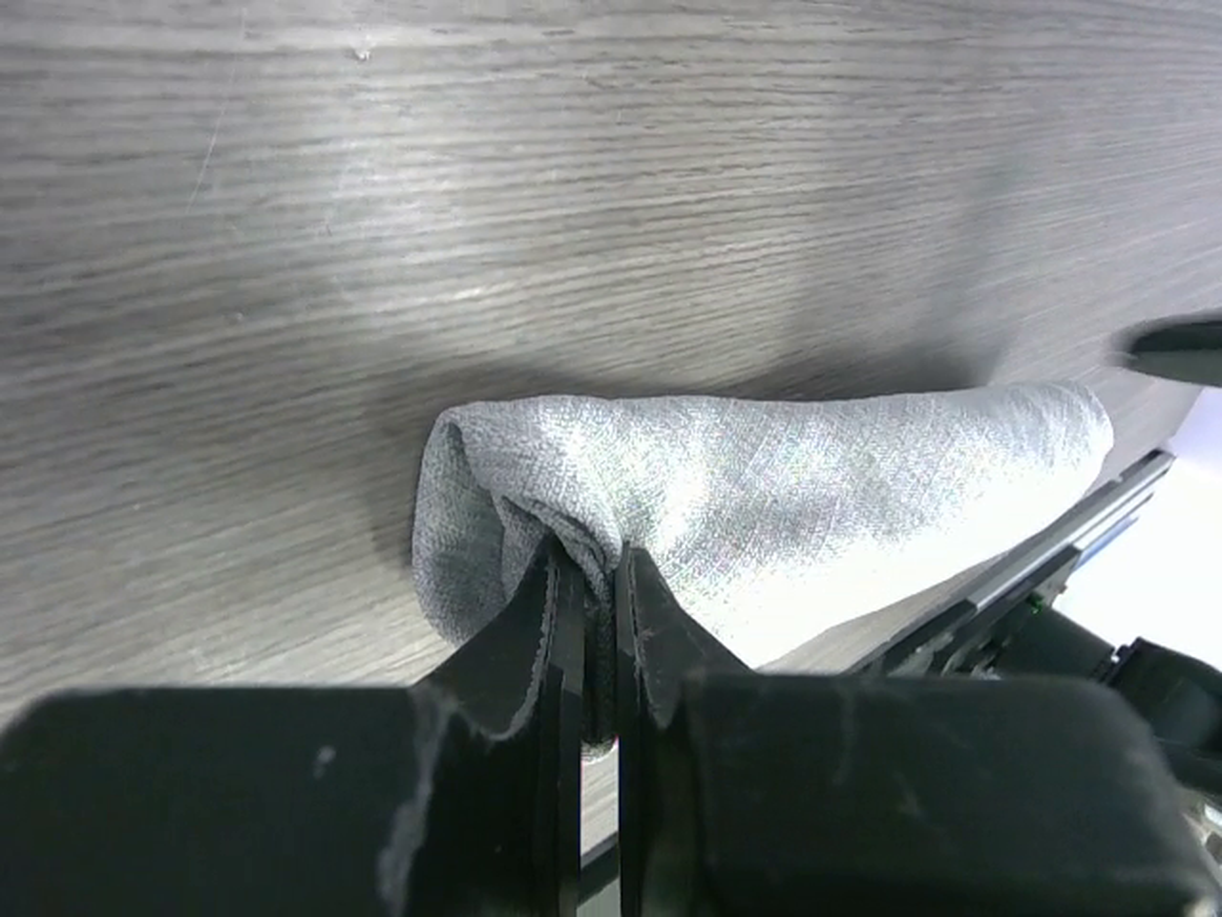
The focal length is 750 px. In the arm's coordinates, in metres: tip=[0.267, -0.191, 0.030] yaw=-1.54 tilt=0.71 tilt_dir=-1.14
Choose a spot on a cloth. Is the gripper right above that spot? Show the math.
Cloth: at (787, 520)
Going straight down, the gripper lands at: (539, 505)
Error right in the picture ≈ 0.048 m
Error up in the picture ≈ -0.009 m
Picture right, in the arm's axes = (cos(yaw), sin(yaw)) = (cos(-1.54), sin(-1.54)) = (0.031, -1.000)
Picture up, in the arm's axes = (-sin(yaw), cos(yaw)) = (1.000, 0.031)
Move = error right × picture right + error up × picture up = 0.048 × (0.031, -1.000) + (-0.009) × (1.000, 0.031) = (-0.008, -0.048) m
Target = tip + move = (0.267, -0.191) + (-0.008, -0.048) = (0.259, -0.239) m
Distance to move = √((-0.008)² + (-0.048)²) = 0.049 m
Lined up (within 0.02 m)? 0.049 ≥ 0.02, so no
